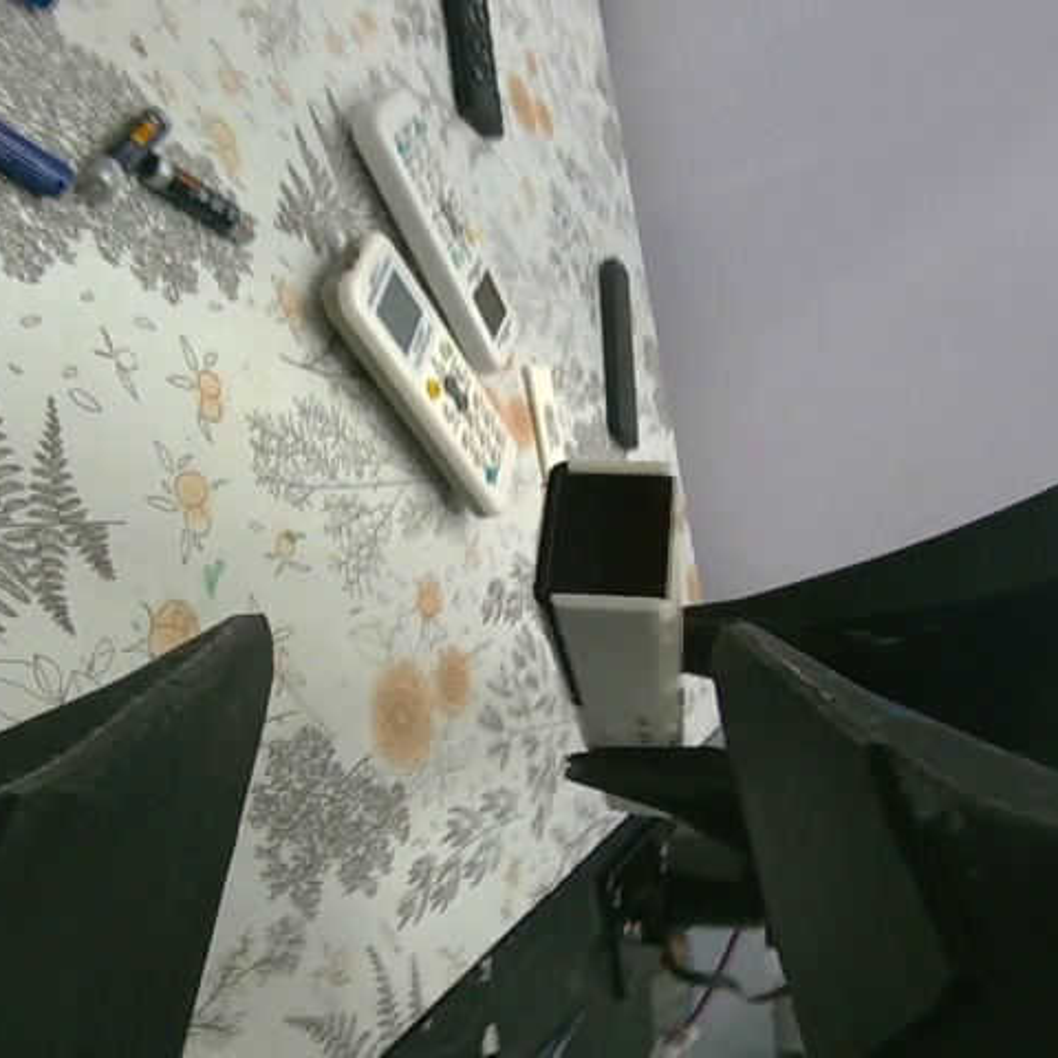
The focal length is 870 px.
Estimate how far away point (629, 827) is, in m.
0.530
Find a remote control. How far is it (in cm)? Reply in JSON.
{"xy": [373, 298], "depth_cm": 32.8}
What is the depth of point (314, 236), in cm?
33.9
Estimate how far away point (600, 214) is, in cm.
69.6
